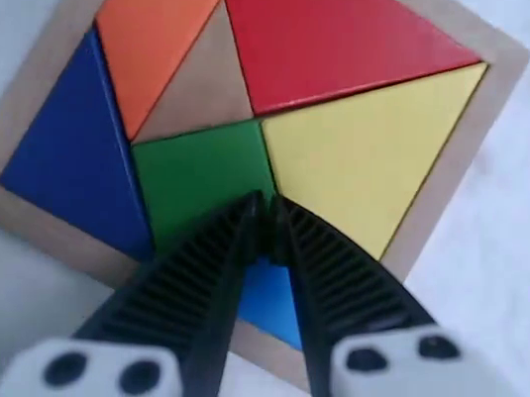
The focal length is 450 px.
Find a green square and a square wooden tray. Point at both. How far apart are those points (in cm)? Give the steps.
Green square: pixel (197, 174), depth ≈ 12.5 cm
Square wooden tray: pixel (469, 129), depth ≈ 13.3 cm
Gap in the image plane ≈ 8.0 cm
Depth gap = 13.3 − 12.5 = 0.8 cm
Total distance = √(gap in the image plane² + depth gap²) = √(8.0² + 0.8²) = 8.0 cm
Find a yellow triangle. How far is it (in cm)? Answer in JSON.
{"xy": [370, 153], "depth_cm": 13.1}
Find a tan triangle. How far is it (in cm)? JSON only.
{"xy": [197, 84], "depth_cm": 12.6}
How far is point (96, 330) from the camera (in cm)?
8.2
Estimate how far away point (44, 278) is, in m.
0.132
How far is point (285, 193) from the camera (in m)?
0.128
